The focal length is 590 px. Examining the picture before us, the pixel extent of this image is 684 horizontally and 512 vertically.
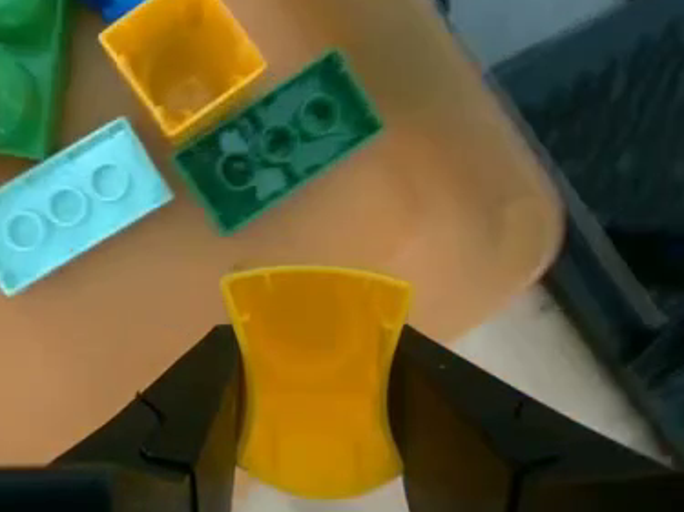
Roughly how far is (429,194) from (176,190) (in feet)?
0.300

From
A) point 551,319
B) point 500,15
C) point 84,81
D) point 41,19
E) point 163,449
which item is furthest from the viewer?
point 500,15

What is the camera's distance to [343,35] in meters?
0.191

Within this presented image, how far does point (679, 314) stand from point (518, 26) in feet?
3.318

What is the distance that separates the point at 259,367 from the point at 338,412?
0.047 feet

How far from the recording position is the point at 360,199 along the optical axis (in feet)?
0.717

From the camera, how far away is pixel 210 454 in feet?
0.220

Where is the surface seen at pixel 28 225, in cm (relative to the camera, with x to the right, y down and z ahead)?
(-10.2, -1.0, 17.8)

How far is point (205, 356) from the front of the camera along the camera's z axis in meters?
0.087

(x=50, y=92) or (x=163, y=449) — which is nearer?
(x=163, y=449)

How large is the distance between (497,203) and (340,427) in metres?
0.113

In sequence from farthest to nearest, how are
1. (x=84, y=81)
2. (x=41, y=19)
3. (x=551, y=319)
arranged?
1. (x=551, y=319)
2. (x=84, y=81)
3. (x=41, y=19)

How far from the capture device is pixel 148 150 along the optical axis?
19.9cm

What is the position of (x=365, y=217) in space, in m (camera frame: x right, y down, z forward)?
(0.008, -0.014, 0.220)

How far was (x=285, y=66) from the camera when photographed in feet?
0.678

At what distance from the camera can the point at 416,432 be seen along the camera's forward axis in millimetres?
87

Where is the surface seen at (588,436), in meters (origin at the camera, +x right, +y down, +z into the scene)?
(0.026, 0.020, 0.069)

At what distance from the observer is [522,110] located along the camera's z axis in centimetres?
52.4

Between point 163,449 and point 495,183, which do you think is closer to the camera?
point 163,449

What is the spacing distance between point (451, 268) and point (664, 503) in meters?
0.179

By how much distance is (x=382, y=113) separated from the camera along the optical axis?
204 mm

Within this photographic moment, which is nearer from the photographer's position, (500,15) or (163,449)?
(163,449)

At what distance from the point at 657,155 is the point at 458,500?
56.0 cm
